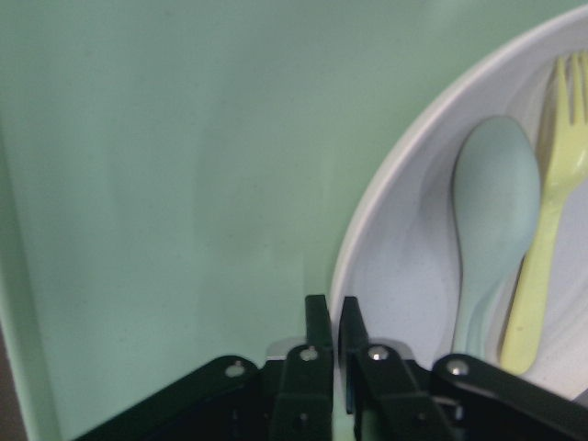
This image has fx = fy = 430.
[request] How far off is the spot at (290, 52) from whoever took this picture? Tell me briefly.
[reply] The spot at (290, 52) sits 13.9 cm from the camera.
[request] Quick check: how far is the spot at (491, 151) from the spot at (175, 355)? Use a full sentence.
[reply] From the spot at (491, 151) to the spot at (175, 355) it is 13.1 cm.
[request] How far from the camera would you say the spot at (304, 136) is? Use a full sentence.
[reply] The spot at (304, 136) has a depth from the camera of 15.0 cm.
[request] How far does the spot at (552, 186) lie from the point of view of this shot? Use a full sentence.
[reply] The distance between the camera and the spot at (552, 186) comes out to 17.4 cm.
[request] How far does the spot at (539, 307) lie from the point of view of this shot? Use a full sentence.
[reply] The picture puts the spot at (539, 307) at a depth of 20.7 cm.
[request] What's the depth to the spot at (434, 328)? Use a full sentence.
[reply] Along the camera's viewing axis, the spot at (434, 328) is 19.9 cm out.
